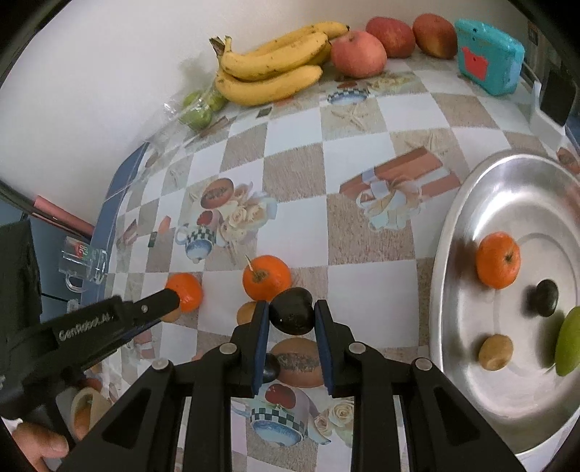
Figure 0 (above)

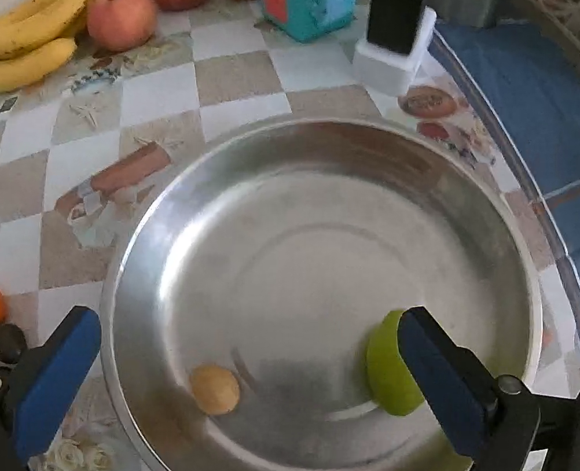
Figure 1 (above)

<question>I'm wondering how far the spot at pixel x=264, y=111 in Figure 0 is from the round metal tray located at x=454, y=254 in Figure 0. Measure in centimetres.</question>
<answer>About 27.4 centimeters.</answer>
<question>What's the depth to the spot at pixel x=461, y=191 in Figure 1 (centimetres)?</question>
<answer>About 19.5 centimeters.</answer>
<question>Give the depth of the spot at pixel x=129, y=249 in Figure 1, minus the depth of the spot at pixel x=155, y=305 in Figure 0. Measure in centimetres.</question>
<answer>3.6 centimeters.</answer>
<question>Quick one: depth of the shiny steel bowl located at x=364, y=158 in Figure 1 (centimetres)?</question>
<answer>About 21.5 centimeters.</answer>
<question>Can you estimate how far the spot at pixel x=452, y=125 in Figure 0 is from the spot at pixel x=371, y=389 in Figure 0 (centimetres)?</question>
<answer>About 22.7 centimeters.</answer>
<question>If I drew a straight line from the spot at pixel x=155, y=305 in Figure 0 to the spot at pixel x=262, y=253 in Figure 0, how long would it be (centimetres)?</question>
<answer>About 10.1 centimeters.</answer>
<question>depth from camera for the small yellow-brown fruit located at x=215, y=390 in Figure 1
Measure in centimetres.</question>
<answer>About 15.8 centimeters.</answer>
